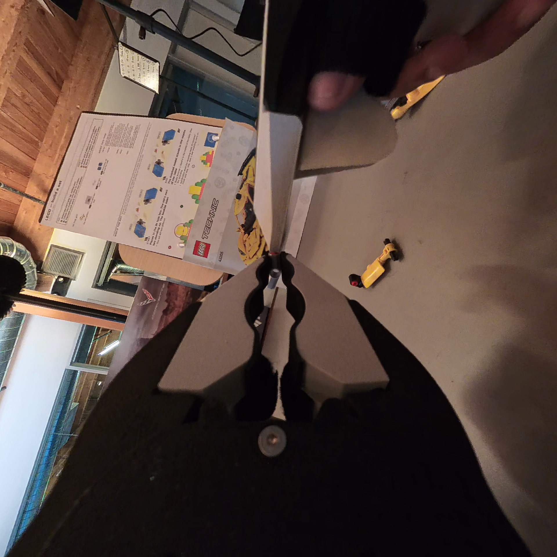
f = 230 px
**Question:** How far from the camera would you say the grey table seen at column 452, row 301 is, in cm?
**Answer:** Estimated at 13.2 cm.

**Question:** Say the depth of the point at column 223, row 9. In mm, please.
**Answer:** Its depth is about 3789 mm.

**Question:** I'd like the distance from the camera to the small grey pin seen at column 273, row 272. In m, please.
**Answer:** I'd estimate 0.140 m.

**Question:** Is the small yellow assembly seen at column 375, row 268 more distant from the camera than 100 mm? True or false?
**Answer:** true

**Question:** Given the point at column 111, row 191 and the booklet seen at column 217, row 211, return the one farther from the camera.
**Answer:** The point at column 111, row 191 is the more distant one.

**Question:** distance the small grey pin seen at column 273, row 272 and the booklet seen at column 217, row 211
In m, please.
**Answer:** Around 0.313 m.

